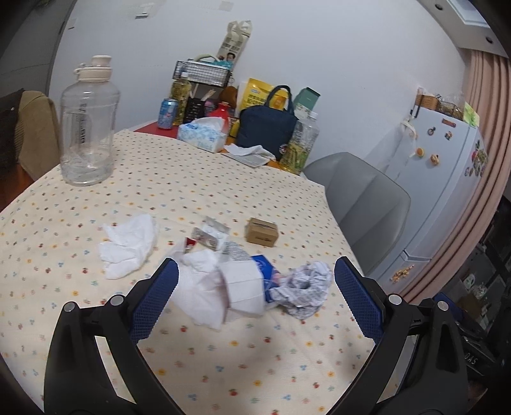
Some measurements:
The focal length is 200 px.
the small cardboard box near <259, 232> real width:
5 cm
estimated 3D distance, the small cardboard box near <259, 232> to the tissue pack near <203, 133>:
39 cm
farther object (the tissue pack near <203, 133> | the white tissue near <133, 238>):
The tissue pack
